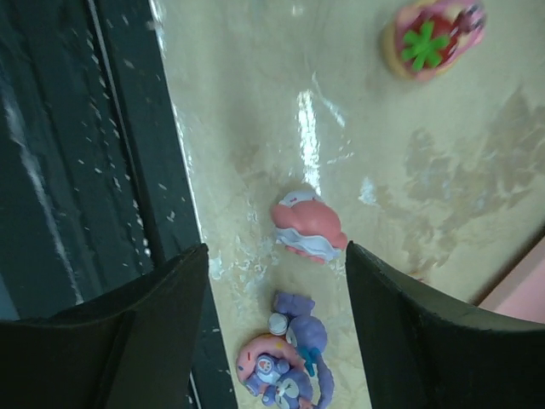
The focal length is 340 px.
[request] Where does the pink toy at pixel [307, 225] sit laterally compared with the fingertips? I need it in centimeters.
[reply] right 2.0 cm
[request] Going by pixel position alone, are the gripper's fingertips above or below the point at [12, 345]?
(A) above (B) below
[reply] (A)
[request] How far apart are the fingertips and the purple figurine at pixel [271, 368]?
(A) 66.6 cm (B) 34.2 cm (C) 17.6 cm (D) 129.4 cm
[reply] (C)
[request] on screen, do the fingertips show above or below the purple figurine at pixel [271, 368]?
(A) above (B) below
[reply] (A)
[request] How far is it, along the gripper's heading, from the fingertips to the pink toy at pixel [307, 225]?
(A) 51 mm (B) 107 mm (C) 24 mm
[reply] (A)
